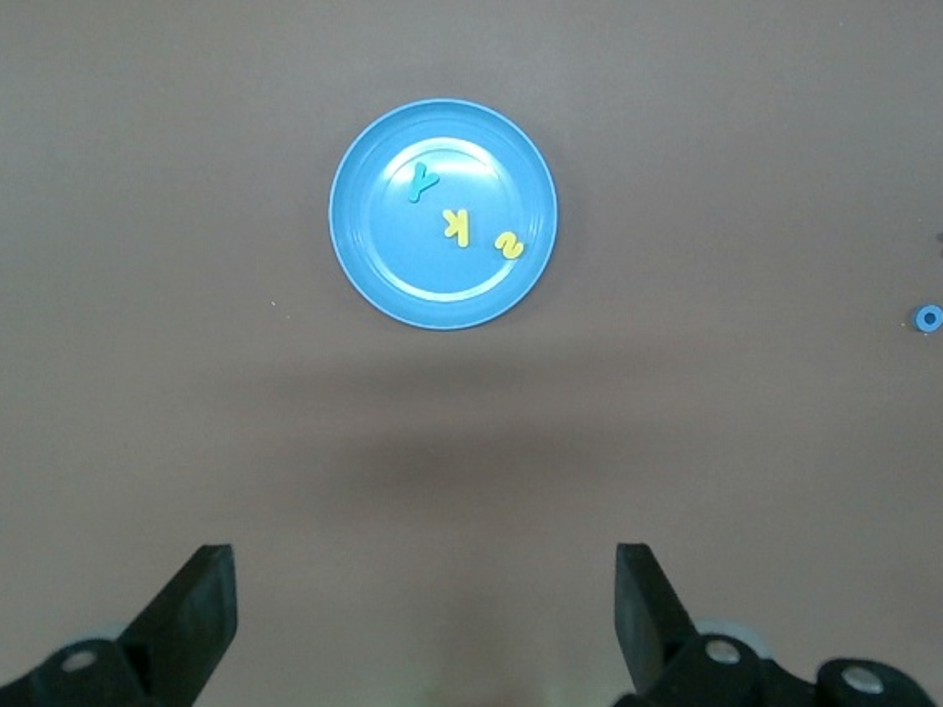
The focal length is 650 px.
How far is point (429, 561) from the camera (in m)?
0.63
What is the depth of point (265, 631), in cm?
64.1
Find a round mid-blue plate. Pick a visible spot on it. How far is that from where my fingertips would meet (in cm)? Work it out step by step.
Where the fingertips would meet: pixel (427, 558), depth ≈ 16.4 cm
Round mid-blue plate: pixel (442, 194), depth ≈ 57.2 cm
Ahead = object depth - fingertip depth = 57.2 - 16.4 = 40.8 cm
Right of the fingertips ≈ -1.3 cm
Down from the fingertips ≈ -16.8 cm
Distance = √(ahead² + right² + down²) = √(40.8² + (-1.3)² + (-16.8)²) = 44.1 cm
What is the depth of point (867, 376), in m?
0.60
